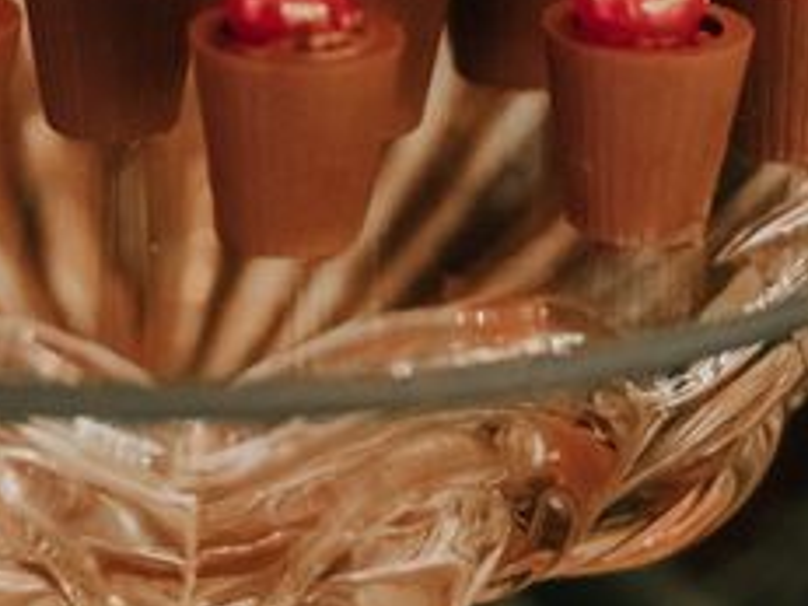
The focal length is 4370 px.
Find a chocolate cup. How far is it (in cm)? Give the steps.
Position in the image: (645, 127)
Edge pixels: (613, 246), (711, 8)
Apparent size = sqrt((711 - 613)**2 + (246 - 8)**2) = 257 px
Physical size ~ 3.7 cm
Depth = focal length * physical size / apparent size = 4370 * 3.7 / 257 = 62.9 cm
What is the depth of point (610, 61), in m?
0.624
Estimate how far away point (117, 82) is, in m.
0.657
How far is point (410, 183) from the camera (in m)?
0.715
